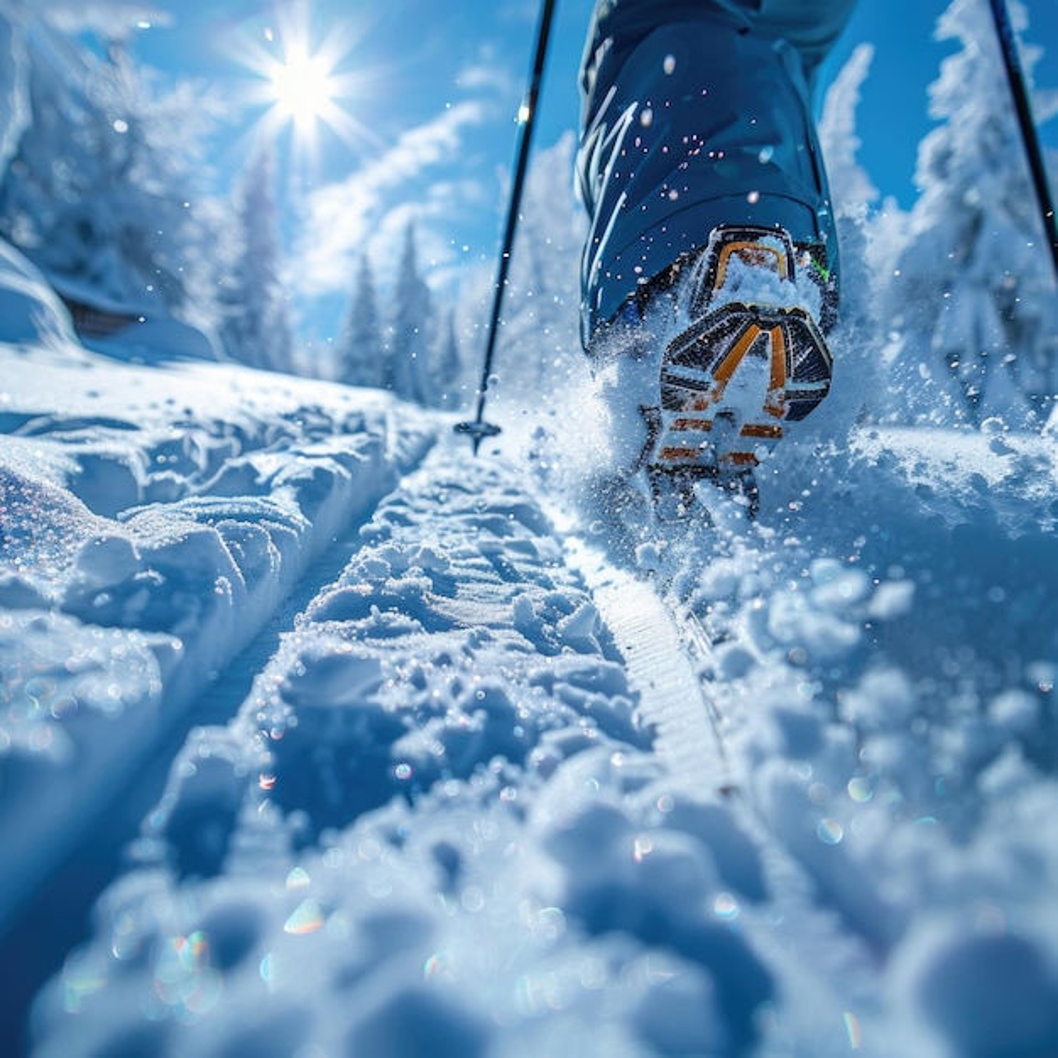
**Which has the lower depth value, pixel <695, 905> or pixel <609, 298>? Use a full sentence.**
In the comparison between pixel <695, 905> and pixel <609, 298>, the closer to the camera is pixel <695, 905>.

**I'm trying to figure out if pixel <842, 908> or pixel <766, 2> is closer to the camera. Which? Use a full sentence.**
In the comparison between pixel <842, 908> and pixel <766, 2>, the closer to the camera is pixel <842, 908>.

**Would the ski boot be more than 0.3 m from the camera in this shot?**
yep

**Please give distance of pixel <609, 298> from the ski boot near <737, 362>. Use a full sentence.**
The straight-line distance between pixel <609, 298> and the ski boot near <737, 362> is 0.140 m.

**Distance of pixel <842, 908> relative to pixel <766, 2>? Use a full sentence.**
The real-world distance between pixel <766, 2> and pixel <842, 908> is approximately 0.794 m.

